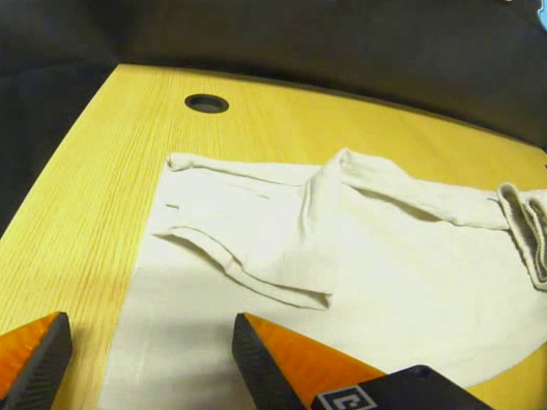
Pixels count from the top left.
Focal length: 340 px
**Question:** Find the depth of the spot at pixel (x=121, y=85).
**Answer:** 14.4 inches

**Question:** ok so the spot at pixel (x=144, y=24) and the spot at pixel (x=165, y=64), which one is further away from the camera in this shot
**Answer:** The spot at pixel (x=165, y=64)

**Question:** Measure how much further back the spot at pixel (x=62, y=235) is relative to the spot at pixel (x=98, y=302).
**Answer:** 1.0 inches

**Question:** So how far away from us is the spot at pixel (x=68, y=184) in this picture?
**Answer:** 8.0 inches

